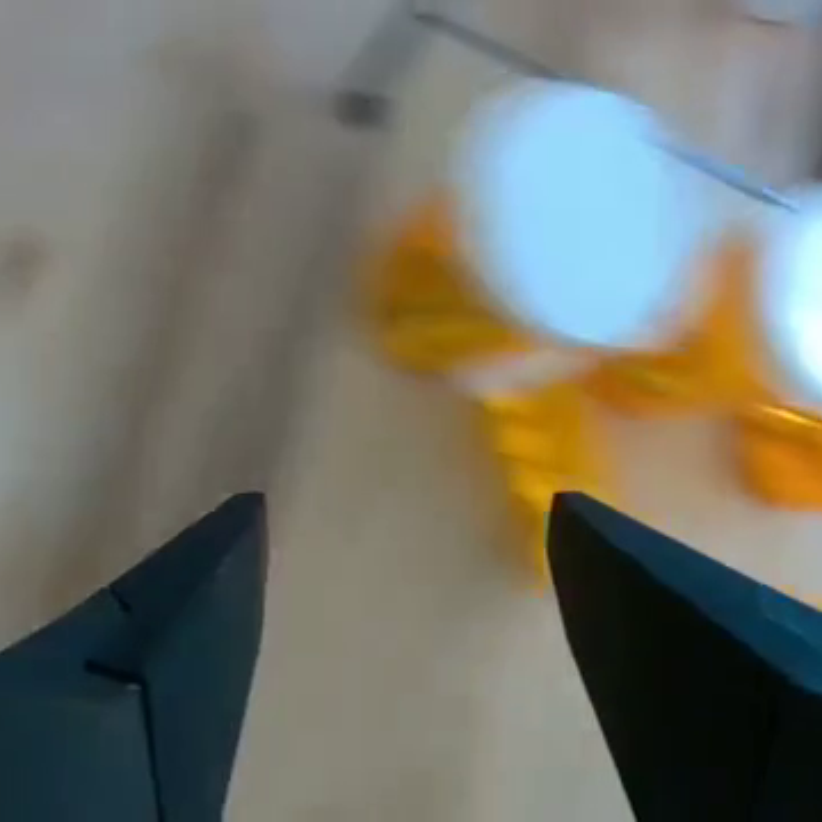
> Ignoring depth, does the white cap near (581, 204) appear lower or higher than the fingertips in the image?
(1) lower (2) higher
2
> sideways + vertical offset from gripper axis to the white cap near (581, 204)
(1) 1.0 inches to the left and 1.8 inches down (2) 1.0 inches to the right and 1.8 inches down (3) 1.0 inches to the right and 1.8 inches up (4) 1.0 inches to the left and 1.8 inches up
3
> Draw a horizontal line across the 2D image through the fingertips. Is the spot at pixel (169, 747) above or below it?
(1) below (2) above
1
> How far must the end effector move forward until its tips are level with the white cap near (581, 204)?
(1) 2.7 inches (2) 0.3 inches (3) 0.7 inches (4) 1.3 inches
4
